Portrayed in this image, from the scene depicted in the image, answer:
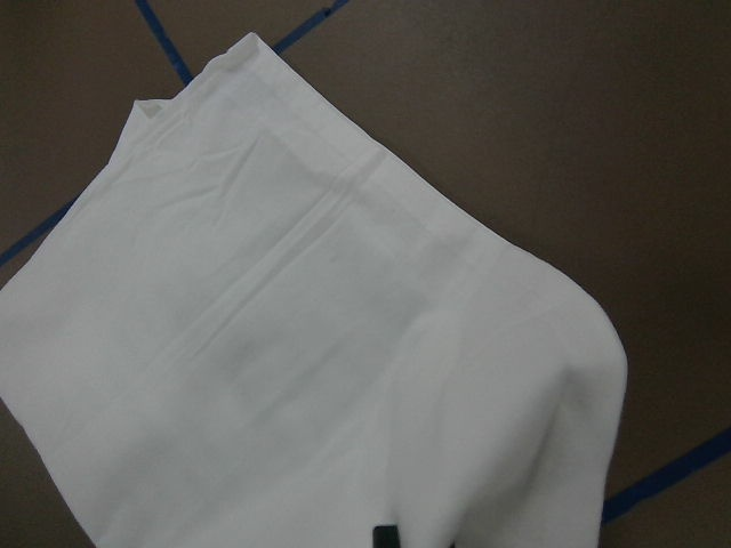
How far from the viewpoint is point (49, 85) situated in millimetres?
489

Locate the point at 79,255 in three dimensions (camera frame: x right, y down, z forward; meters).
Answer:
(-0.236, -0.014, 0.433)

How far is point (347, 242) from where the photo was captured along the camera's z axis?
0.372 m

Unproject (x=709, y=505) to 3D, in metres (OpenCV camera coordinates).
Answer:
(0.184, 0.125, 0.282)

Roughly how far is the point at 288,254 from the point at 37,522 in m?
0.279

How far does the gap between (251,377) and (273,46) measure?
0.262 m

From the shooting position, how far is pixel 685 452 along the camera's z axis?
0.953 feet

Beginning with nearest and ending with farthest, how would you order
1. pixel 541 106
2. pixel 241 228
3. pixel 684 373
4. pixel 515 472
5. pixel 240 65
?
pixel 515 472, pixel 684 373, pixel 541 106, pixel 241 228, pixel 240 65

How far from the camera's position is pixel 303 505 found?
339 millimetres

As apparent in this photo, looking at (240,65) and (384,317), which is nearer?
(384,317)

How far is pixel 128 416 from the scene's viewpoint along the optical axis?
0.392 m

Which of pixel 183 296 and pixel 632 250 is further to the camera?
pixel 183 296

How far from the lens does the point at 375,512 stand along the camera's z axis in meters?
0.302

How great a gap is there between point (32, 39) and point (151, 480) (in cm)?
43.2

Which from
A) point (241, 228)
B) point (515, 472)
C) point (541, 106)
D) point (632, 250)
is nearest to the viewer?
point (515, 472)

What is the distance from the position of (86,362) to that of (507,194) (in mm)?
341

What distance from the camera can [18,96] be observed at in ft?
1.630

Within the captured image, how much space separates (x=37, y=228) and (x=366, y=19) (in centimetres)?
32.9

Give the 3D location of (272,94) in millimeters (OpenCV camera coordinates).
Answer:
(-74, -139, 413)

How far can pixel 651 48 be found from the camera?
0.343m

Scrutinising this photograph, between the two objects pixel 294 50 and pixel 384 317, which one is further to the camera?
pixel 294 50

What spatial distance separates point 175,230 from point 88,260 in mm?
82

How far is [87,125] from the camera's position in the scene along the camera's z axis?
0.465 metres
